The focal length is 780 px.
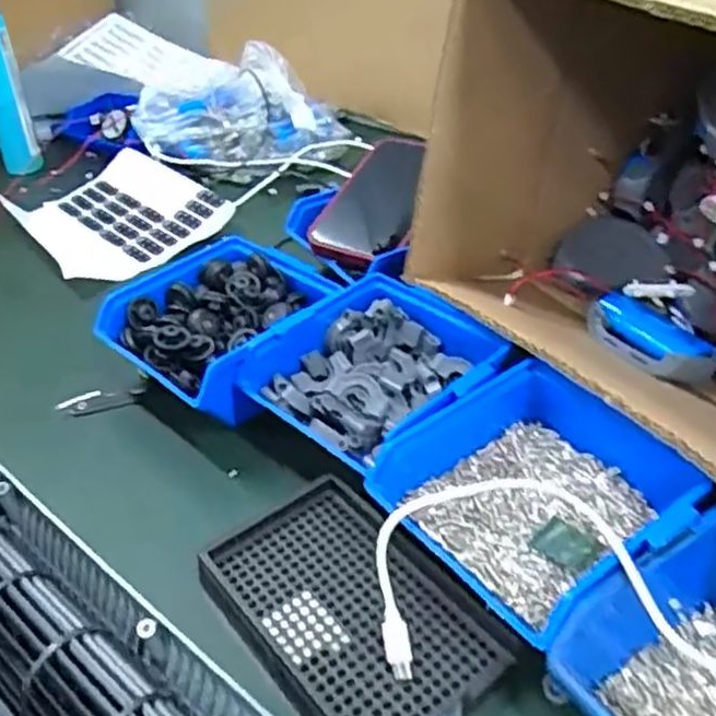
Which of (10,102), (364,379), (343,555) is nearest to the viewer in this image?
(343,555)

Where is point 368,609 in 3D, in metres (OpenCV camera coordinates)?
(0.004, 0.121, 0.391)

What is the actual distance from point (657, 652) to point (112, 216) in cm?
59.2

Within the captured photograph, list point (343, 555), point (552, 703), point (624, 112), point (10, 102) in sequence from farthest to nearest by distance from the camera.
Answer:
point (10, 102) > point (624, 112) > point (343, 555) > point (552, 703)

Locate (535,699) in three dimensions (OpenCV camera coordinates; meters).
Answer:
(0.077, 0.150, 0.368)

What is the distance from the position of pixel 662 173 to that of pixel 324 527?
37.4 centimetres

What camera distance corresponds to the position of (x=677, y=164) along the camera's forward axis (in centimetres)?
58.7

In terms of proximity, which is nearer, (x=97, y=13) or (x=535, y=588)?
(x=535, y=588)

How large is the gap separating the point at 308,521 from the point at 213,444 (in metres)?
0.101

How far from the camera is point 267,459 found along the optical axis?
1.599 feet

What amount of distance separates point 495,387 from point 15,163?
28.19 inches

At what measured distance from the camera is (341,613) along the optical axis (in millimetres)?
390

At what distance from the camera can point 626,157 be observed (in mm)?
591

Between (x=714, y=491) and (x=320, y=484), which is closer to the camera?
(x=714, y=491)

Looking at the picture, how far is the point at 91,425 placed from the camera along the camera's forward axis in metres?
0.531

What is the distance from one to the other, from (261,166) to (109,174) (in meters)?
0.163

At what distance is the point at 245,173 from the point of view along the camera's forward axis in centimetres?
81.1

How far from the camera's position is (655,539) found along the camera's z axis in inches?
14.10

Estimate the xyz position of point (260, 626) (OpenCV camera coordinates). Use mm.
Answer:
(-47, 127, 380)

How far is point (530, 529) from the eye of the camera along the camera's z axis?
16.72 inches

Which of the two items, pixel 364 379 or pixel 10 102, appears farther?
pixel 10 102

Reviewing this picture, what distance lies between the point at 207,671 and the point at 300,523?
0.119 metres

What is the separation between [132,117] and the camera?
81.9 centimetres
